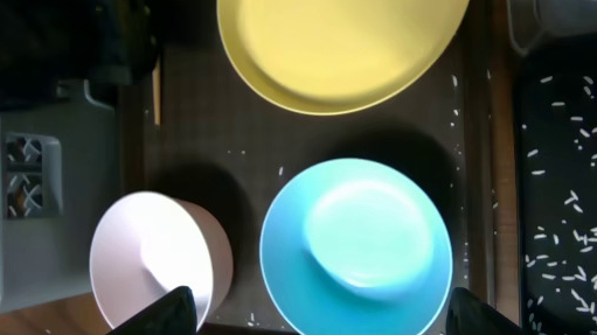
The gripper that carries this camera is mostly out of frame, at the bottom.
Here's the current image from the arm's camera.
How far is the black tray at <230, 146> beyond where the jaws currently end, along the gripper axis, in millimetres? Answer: approx. 223 millimetres
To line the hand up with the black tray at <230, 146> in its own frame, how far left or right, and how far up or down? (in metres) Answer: left: 0.072 metres, down: 0.032 metres
